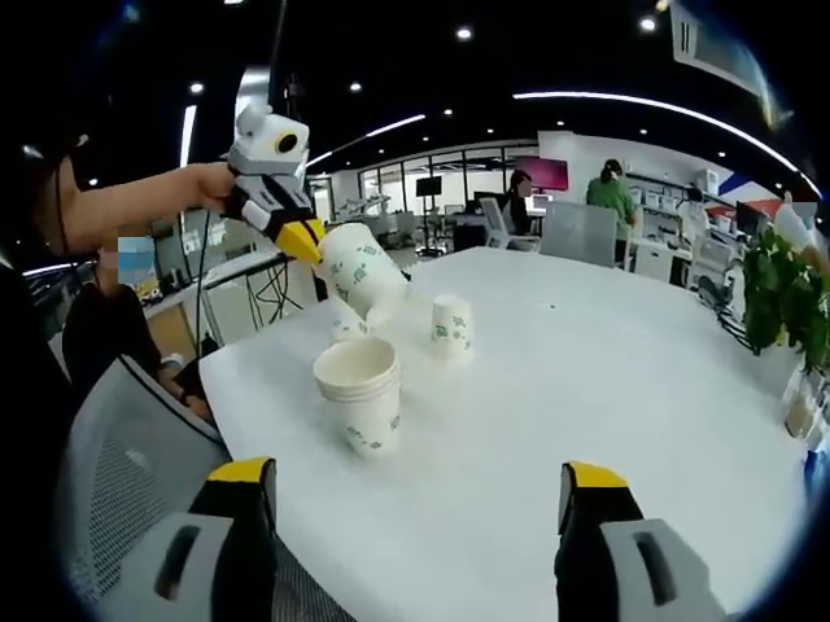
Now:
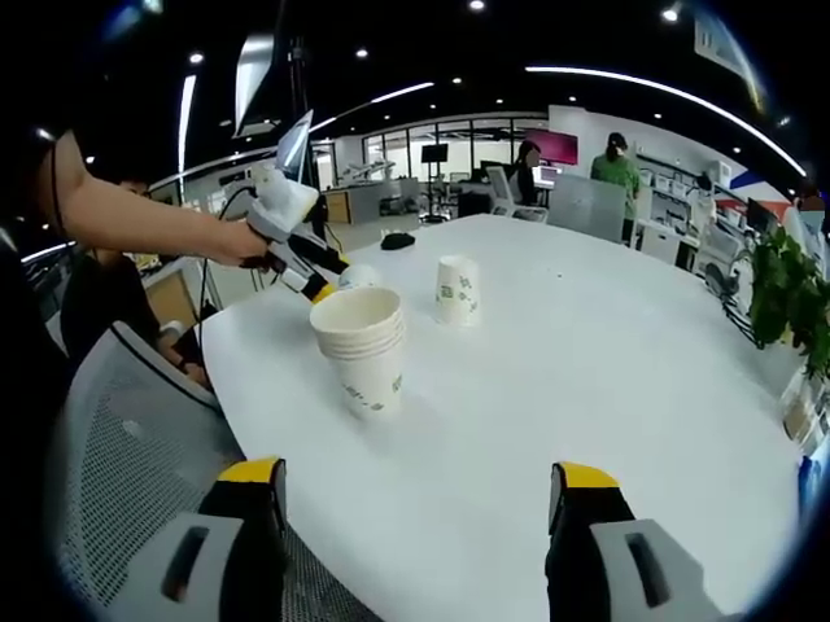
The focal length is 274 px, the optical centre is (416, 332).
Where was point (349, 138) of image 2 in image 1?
[345, 172]
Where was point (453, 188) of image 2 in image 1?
[448, 220]
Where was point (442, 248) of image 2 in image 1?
[437, 285]
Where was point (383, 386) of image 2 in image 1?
[381, 426]
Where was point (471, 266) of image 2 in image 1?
[464, 305]
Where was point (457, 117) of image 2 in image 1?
[449, 148]
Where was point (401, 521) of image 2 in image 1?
[401, 550]
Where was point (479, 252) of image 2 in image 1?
[473, 286]
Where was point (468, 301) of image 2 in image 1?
[463, 339]
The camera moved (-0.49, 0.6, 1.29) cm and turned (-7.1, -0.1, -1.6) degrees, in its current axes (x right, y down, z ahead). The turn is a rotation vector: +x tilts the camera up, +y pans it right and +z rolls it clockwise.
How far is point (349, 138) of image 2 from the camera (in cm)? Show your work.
In image 1: (345, 172)
Lens distortion: too large to triangulate
Depth: about 463.3 cm
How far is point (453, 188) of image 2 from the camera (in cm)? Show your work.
In image 1: (448, 220)
Lens distortion: too large to triangulate
Depth: about 463.6 cm
